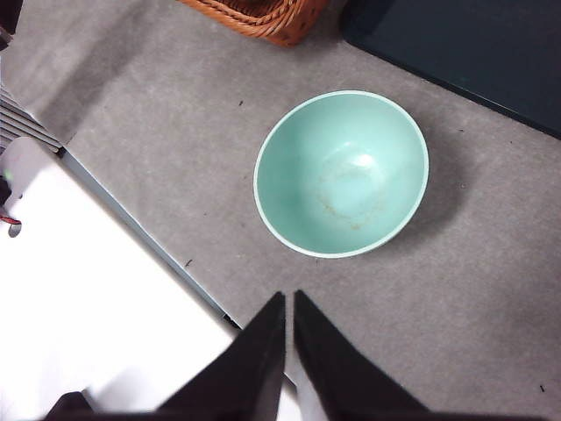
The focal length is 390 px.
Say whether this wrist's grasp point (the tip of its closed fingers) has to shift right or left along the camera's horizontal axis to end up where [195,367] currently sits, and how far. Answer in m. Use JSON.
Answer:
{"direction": "left", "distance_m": 0.075}

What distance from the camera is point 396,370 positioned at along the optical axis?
271mm

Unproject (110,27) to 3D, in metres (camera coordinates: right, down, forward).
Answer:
(-0.212, -0.218, 0.475)

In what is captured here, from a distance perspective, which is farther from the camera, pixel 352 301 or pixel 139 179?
pixel 139 179

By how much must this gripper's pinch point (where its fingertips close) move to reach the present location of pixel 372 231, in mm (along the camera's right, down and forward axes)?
(60, -13, 160)

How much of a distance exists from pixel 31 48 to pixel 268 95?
367 millimetres

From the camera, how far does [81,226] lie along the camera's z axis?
401 mm

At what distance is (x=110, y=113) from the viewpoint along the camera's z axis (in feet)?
1.427

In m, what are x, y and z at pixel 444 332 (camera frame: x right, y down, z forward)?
(0.106, 0.083, 0.267)

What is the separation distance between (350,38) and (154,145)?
8.45 inches

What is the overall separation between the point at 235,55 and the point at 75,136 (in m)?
0.203

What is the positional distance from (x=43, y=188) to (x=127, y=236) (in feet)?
0.452

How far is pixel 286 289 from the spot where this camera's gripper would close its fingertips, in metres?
0.193

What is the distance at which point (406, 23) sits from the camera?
0.338 metres

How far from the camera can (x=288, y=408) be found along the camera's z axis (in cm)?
28.6

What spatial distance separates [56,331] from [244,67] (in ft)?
1.020

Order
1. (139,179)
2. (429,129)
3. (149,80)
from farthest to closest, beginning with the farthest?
(149,80), (139,179), (429,129)

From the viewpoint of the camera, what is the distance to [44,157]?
1.474ft

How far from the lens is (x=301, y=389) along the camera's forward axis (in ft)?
0.353

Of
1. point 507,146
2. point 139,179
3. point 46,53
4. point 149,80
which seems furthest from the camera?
point 46,53

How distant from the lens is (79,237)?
1.305 ft

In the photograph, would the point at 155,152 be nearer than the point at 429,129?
No

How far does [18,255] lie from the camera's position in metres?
0.420

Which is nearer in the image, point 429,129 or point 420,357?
point 420,357

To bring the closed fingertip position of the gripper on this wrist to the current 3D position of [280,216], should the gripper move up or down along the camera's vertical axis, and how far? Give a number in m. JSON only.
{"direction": "up", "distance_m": 0.025}

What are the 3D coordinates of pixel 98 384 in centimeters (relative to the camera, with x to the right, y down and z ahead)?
(-16.3, 15.1, 34.2)

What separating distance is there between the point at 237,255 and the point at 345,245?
0.100m
